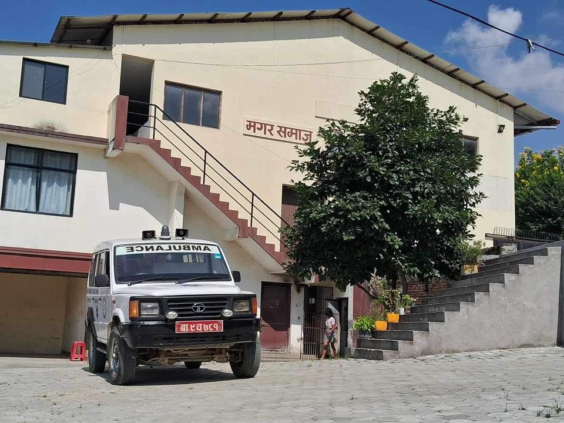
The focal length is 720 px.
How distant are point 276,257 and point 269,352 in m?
3.09

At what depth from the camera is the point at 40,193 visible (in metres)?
18.4

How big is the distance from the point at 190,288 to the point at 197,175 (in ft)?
32.3

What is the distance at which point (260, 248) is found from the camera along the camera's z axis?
2019 cm

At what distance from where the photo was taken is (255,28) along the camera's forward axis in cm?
2278

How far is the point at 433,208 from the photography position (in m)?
15.7

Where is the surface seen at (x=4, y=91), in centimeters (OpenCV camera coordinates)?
(-704, -304, 1819)

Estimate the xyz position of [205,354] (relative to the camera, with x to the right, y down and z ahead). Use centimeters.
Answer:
(-115, 214, 1080)

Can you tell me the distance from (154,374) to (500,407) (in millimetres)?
6537

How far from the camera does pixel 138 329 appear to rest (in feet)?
33.2

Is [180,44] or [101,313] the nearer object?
[101,313]

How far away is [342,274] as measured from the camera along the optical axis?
1667 cm

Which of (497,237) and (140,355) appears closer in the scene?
(140,355)

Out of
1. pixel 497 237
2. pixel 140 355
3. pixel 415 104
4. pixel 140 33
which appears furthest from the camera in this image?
pixel 497 237

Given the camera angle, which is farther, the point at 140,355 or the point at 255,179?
the point at 255,179

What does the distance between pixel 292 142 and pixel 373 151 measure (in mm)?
7238

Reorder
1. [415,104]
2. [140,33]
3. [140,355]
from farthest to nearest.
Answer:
[140,33]
[415,104]
[140,355]

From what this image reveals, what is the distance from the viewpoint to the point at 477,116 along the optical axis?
86.7 feet

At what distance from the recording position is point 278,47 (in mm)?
23179

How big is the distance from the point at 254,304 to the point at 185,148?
1089 cm

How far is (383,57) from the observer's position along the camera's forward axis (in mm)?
25212

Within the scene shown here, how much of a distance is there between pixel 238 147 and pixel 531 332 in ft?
34.9

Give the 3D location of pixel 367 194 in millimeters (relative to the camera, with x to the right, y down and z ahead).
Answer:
(1877, -381, 15962)
